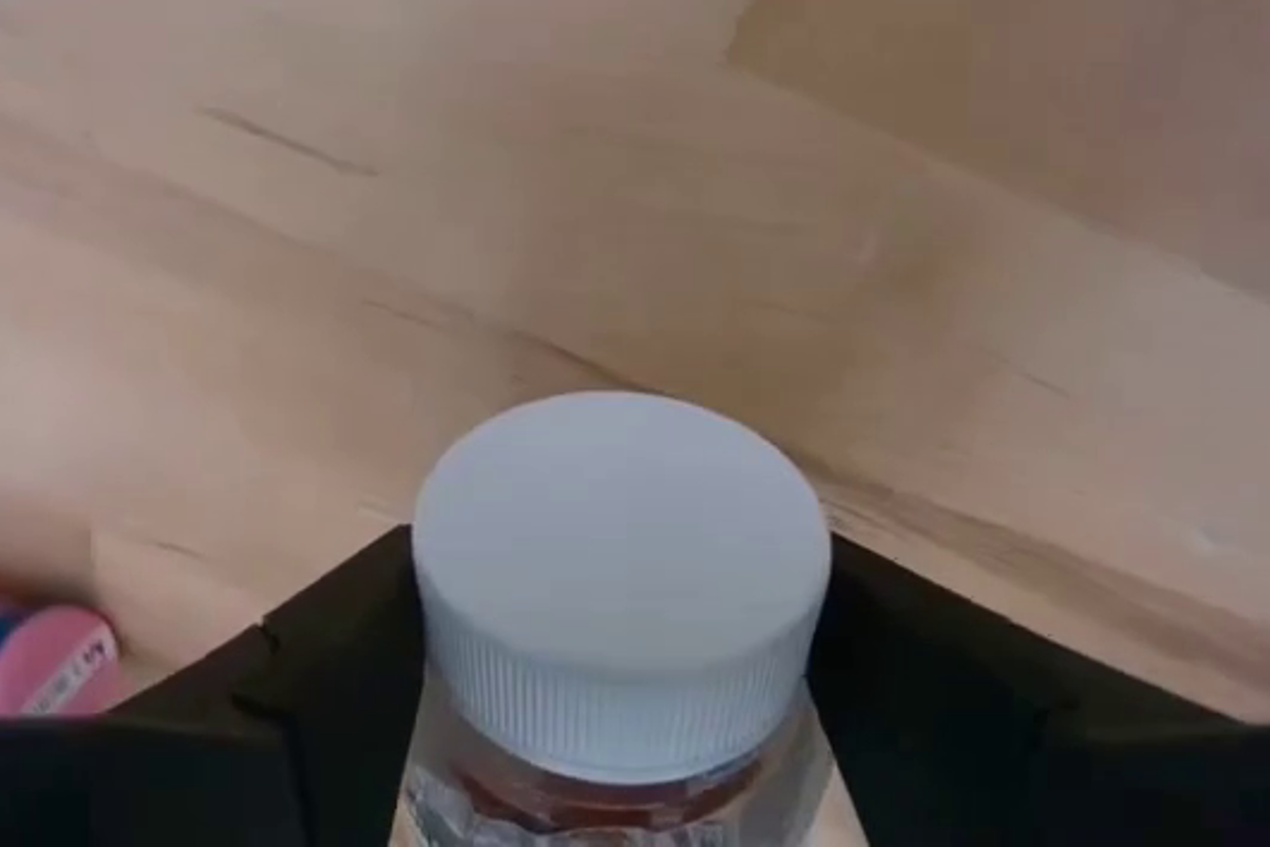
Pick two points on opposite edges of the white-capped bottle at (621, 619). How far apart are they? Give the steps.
Physical span ≈ 4.2 cm
Endpoints: (424, 619), (816, 619)
Apparent span = 816 - 424 = 392 px
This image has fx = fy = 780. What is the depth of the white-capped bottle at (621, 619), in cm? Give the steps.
Distance = focal length * physical span / apparent span = 780 * 4.2 / 392 = 8.4 cm
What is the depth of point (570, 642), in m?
0.077
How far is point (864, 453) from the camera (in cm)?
11.9
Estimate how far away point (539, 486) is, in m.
0.093
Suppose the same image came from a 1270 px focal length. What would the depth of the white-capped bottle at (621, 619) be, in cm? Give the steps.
Distance = focal length * physical span / apparent span = 1270 * 4.2 / 392 = 13.6 cm
